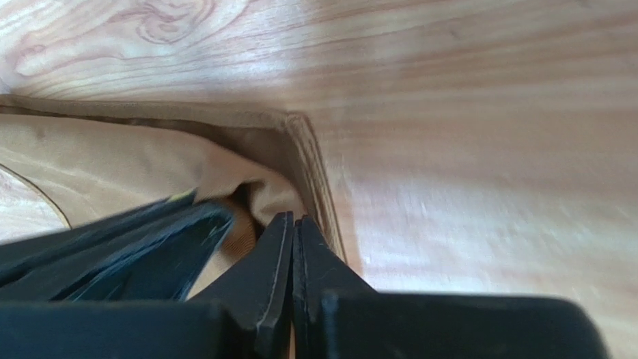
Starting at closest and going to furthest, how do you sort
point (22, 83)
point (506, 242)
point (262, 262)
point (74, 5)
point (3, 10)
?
point (262, 262), point (506, 242), point (74, 5), point (3, 10), point (22, 83)

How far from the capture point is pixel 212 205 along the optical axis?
0.142 m

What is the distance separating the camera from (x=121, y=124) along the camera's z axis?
21.1 centimetres

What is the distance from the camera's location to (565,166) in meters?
0.117

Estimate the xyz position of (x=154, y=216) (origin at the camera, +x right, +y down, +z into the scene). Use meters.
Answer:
(-0.050, 0.011, 0.130)

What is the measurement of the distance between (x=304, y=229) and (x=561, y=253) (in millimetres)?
75

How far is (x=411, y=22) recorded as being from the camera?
0.117 metres

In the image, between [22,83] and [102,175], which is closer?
[102,175]

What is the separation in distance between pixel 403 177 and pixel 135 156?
11.6 cm

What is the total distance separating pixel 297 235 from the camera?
11.9cm

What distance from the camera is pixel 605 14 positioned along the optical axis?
0.096 metres

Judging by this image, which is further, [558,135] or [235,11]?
[235,11]

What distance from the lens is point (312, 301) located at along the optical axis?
7.6 centimetres

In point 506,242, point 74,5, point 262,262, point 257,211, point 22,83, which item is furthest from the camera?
point 22,83

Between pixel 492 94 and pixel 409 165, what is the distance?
0.114 feet

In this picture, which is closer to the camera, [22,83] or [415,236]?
[415,236]

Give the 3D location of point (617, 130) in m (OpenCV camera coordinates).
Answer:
(0.070, -0.012, 0.107)

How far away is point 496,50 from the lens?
0.110 m

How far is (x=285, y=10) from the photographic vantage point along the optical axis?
134 millimetres

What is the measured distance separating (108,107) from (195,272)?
119mm

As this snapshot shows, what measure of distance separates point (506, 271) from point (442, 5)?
0.283 ft

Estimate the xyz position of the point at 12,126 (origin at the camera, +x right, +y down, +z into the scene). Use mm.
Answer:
(-177, -31, 241)
